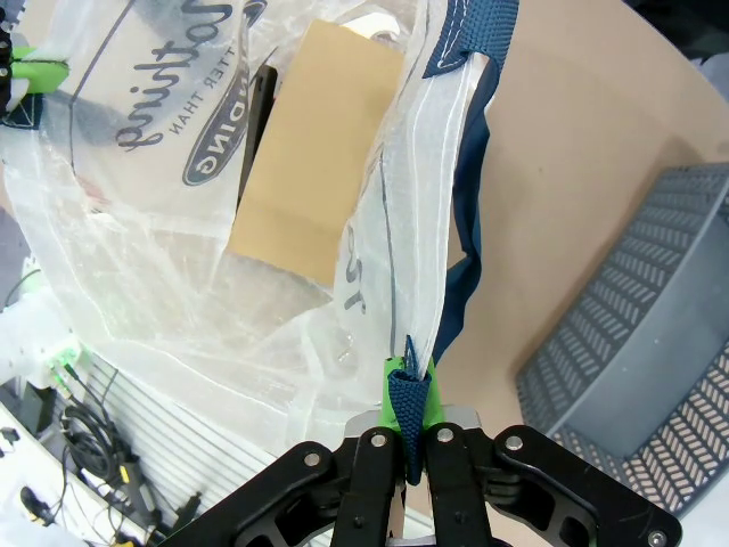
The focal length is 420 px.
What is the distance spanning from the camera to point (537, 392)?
318 mm

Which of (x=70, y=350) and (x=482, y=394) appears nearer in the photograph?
(x=482, y=394)

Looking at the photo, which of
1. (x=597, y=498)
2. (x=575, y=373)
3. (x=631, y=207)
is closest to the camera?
(x=597, y=498)

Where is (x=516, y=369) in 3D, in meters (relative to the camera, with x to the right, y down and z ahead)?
(0.157, 0.083, 0.386)

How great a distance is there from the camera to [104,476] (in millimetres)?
688

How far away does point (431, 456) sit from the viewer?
0.094 meters

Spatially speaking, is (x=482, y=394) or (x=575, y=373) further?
(x=482, y=394)

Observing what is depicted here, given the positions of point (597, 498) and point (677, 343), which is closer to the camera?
point (597, 498)

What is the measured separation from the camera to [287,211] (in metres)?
0.196

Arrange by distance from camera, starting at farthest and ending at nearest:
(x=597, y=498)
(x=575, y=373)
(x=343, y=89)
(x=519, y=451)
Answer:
(x=575, y=373), (x=343, y=89), (x=519, y=451), (x=597, y=498)

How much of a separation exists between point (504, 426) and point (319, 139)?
348mm

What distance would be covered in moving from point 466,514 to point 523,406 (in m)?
0.294

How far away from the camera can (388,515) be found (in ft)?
0.251

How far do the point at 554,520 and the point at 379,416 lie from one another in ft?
0.188

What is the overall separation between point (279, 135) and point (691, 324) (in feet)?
1.426

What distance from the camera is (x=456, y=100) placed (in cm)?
10.0

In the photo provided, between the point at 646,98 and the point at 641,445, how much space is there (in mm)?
375

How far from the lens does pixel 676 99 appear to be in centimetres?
29.5

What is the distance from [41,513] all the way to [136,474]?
0.724 m

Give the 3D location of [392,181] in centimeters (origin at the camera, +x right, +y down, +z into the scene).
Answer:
(1.0, -3.0, 11.7)

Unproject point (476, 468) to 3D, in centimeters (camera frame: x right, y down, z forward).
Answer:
(2.9, 4.5, 9.4)

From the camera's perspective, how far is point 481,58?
0.316 ft

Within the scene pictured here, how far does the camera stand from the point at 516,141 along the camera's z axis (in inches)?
13.45
